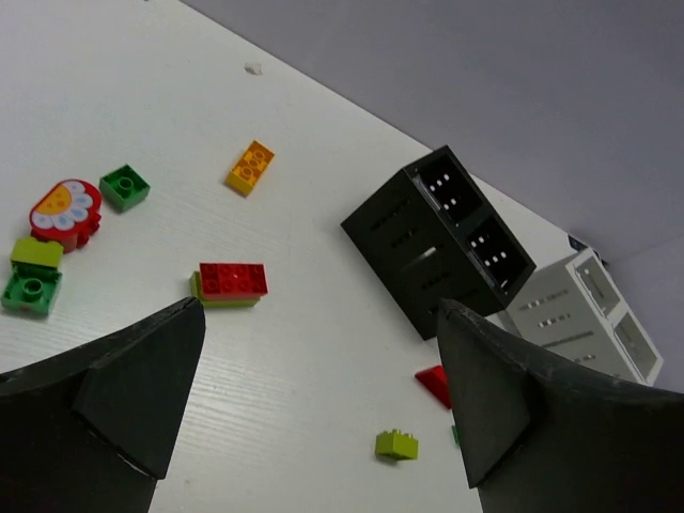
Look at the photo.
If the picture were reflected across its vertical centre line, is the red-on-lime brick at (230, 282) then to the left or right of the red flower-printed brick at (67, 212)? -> left
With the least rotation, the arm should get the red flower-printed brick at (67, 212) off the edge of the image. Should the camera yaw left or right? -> right
